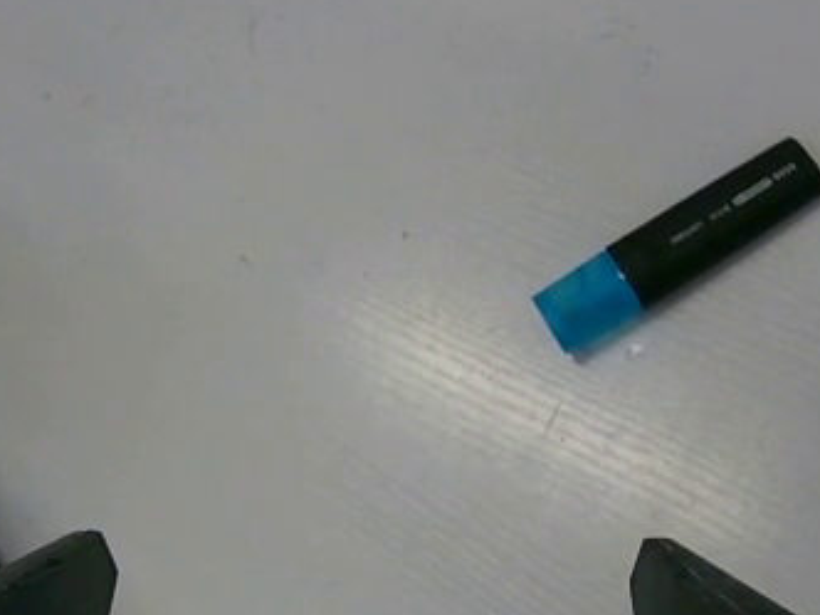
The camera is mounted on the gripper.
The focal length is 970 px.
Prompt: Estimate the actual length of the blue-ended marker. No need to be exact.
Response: 10 centimetres.

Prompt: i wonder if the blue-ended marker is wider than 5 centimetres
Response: No.

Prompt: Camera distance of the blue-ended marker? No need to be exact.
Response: 33 centimetres.

